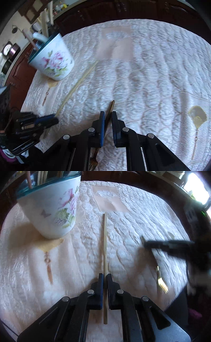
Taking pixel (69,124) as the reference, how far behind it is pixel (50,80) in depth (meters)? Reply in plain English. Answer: About 0.090 meters.
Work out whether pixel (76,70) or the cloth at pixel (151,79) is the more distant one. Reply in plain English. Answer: Pixel (76,70) is the more distant one.
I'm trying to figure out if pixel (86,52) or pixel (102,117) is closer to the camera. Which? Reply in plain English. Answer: It looks like pixel (102,117) is nearer.
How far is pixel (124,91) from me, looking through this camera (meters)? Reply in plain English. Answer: Around 0.140 meters.
